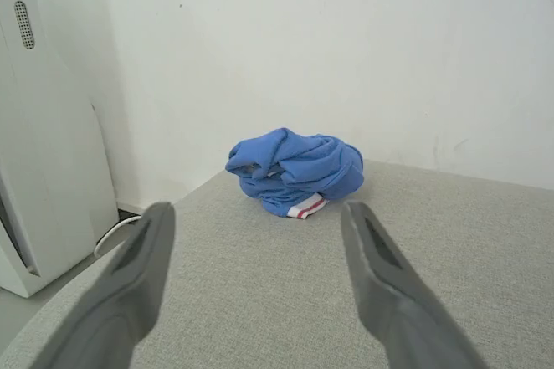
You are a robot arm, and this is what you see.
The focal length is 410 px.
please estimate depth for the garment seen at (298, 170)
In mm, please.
I'd say 408mm.
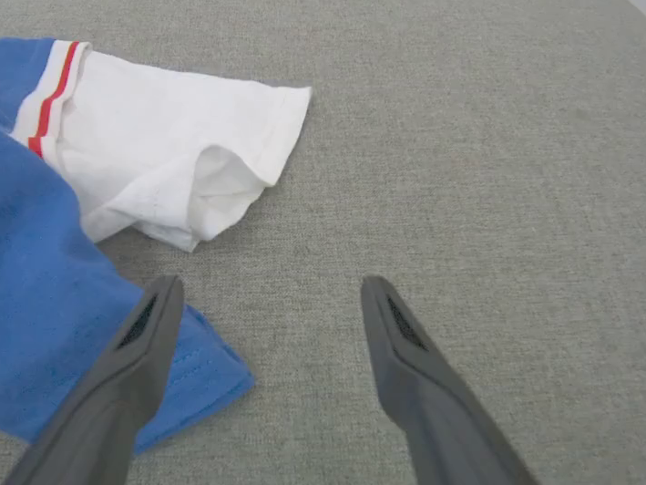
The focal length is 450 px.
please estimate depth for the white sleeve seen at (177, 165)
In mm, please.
I'd say 163mm.
